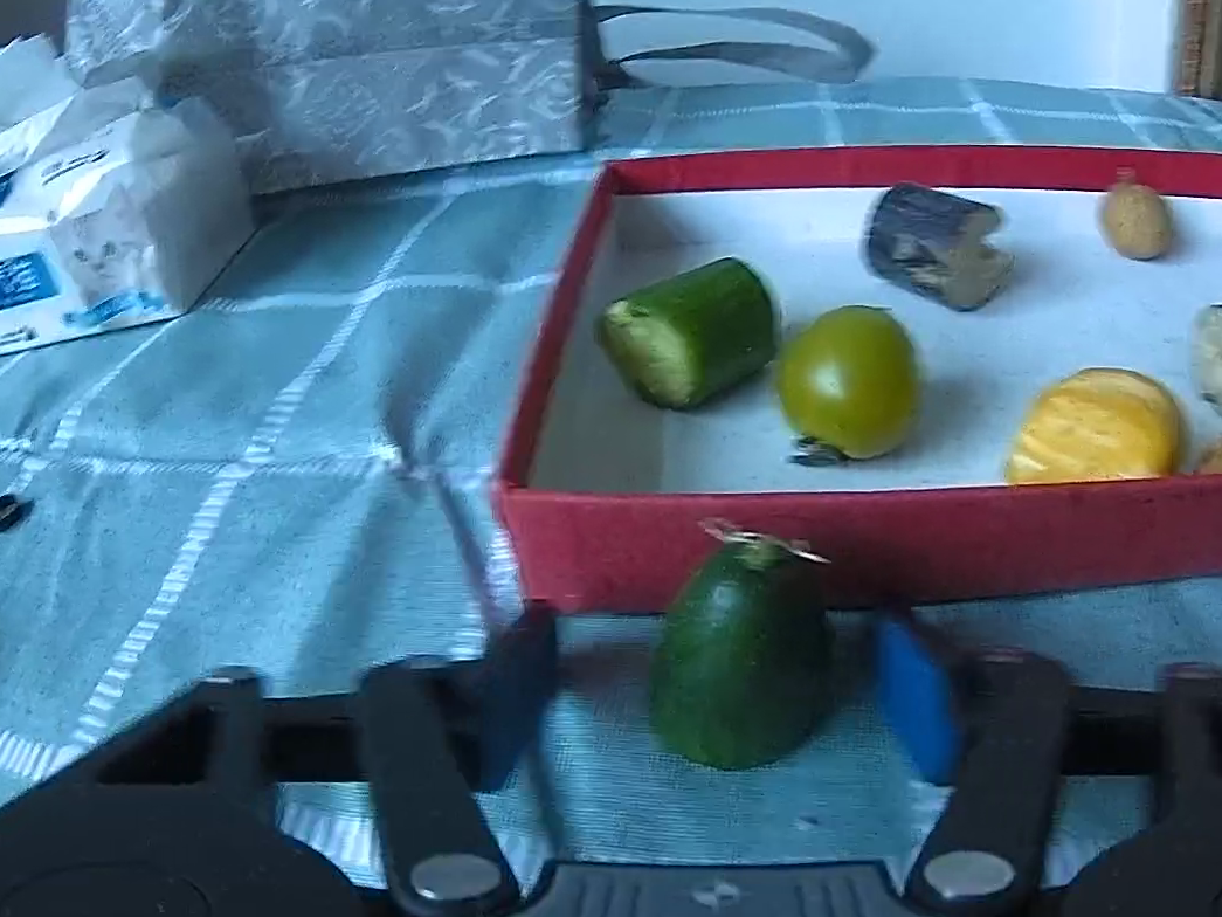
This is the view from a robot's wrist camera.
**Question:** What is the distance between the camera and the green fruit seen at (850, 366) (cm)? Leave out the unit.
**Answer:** 19.3

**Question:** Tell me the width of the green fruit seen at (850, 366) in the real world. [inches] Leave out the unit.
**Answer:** 1.3

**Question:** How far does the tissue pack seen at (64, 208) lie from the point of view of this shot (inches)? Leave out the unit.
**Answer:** 10.5

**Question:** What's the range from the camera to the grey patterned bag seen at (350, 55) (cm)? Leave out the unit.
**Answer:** 37.8

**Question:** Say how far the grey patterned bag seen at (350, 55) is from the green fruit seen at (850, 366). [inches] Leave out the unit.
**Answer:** 12.7

